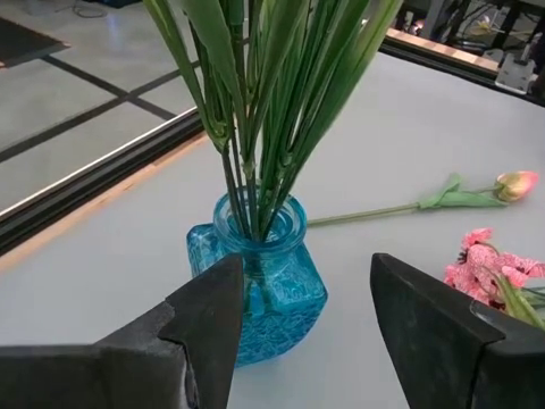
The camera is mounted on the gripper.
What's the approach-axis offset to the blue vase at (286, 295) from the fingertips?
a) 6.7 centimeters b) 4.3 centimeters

a

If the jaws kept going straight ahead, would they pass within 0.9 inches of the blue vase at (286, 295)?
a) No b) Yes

a

